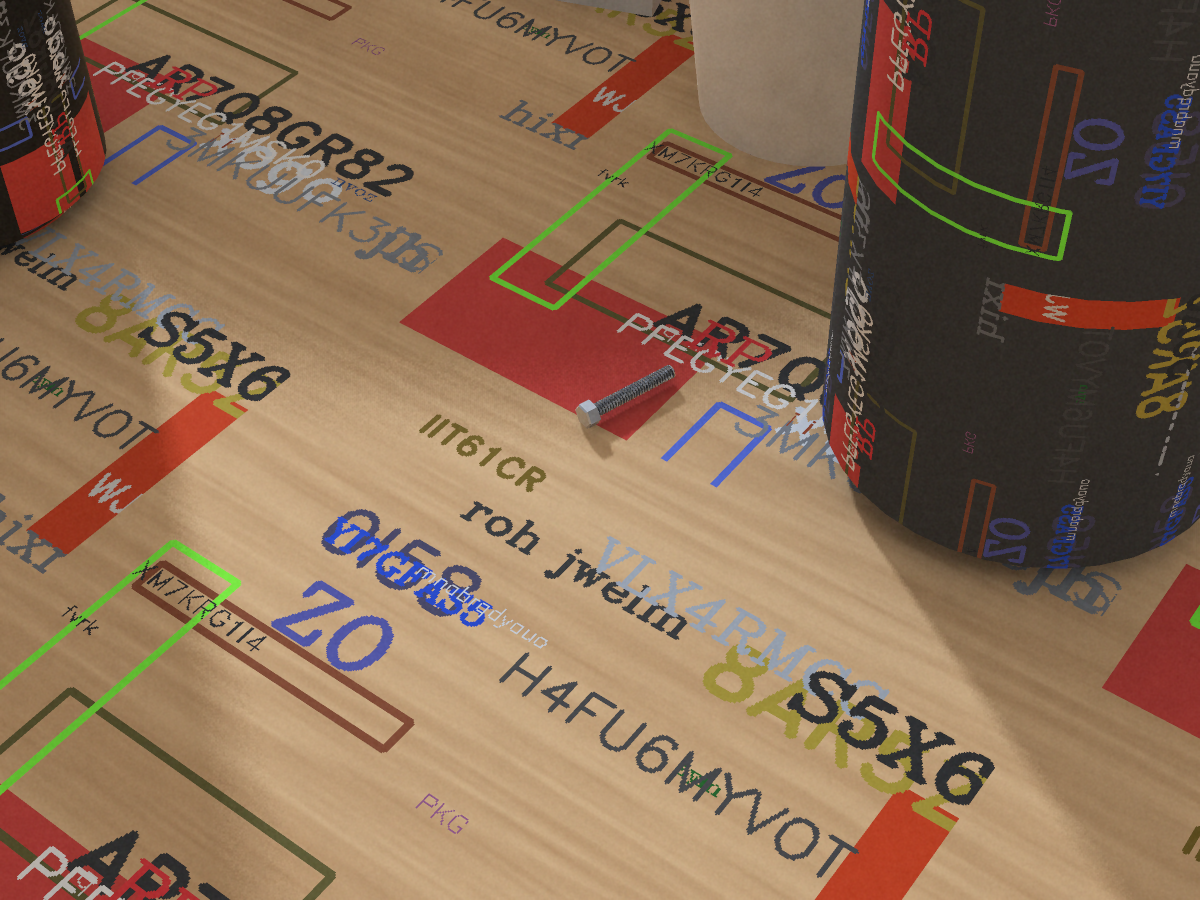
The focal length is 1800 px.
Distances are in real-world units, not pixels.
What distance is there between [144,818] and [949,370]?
15.2cm

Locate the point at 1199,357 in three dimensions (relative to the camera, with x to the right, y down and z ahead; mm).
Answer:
(96, -15, 289)

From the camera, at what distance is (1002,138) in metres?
0.263

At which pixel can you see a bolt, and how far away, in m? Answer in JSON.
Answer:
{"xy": [622, 396], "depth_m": 0.358}

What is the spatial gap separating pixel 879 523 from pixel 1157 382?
6.5cm

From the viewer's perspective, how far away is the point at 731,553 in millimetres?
333

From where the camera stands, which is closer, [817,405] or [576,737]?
[576,737]

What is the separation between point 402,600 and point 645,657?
4.6 cm

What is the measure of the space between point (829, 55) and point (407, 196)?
0.100 meters

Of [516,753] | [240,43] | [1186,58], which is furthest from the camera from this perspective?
[240,43]

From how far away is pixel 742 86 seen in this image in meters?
0.405

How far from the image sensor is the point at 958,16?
25.7 cm

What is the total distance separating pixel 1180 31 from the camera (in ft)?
0.796

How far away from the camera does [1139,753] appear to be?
30.1 cm

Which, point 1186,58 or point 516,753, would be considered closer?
point 1186,58

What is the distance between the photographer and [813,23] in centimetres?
38.4

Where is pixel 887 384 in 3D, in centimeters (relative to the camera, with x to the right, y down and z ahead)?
(5.0, -1.1, 31.2)

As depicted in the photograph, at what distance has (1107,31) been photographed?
244mm
